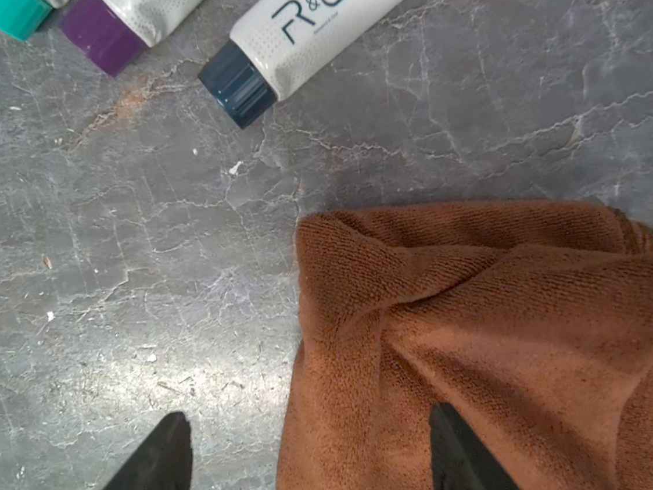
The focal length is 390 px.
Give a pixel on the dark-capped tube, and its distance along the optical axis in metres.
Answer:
(301, 23), 0.138 metres

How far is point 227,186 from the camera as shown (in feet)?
0.576

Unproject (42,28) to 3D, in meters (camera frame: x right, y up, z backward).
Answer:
(-0.130, 0.092, -0.167)

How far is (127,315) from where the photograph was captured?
0.603 ft

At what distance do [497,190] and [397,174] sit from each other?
1.76 inches

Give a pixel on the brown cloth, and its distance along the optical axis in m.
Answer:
[481, 319], 0.154 m

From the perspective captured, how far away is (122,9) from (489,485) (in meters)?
0.171

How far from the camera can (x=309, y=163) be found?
0.174 m

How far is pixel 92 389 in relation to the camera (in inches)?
7.43

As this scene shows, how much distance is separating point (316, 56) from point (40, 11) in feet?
0.384

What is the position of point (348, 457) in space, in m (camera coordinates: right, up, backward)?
(0.008, -0.081, -0.165)

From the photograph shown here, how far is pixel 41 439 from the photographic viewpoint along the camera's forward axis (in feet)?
0.630

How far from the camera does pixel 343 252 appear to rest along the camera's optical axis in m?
0.153

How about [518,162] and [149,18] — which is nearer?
[149,18]

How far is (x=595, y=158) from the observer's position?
174 mm

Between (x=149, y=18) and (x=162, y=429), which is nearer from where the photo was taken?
(x=162, y=429)

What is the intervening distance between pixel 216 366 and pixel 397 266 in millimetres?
99

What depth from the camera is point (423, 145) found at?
0.173 meters
